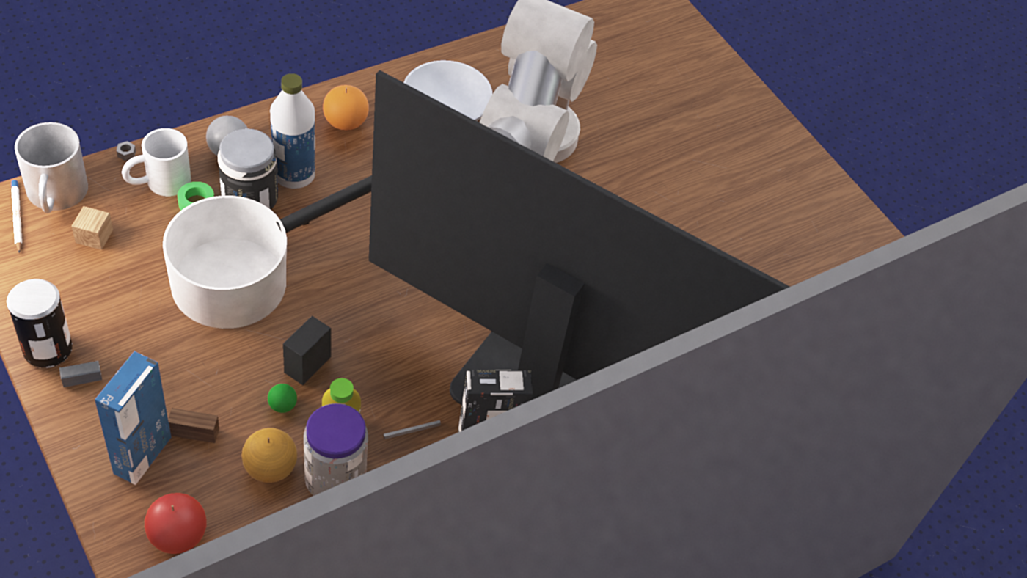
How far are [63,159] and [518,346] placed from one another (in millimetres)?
754

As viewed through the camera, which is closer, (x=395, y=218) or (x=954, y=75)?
(x=395, y=218)

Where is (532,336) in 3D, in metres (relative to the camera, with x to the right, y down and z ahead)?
(0.026, 0.062, 1.780)

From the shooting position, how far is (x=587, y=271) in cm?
167.1

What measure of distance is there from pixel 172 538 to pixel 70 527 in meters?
0.832

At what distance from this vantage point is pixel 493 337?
1956 millimetres

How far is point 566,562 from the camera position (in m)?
1.590

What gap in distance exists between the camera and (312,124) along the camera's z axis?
201.4cm

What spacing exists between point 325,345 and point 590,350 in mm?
375

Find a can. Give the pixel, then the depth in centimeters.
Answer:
(39, 323), 177.0 centimeters

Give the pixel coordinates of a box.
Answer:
[133, 417]

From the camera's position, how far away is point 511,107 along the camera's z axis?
1959mm

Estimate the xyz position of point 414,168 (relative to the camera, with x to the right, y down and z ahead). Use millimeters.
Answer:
(-127, -154, 1723)

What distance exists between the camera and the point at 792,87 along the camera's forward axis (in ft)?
10.836

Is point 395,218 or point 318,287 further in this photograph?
point 318,287

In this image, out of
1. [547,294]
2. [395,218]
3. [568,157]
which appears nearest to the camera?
[547,294]

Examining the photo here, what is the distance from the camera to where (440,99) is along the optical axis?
7.364ft

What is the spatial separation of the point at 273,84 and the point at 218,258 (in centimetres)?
120.6

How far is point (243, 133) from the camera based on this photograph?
2003 mm
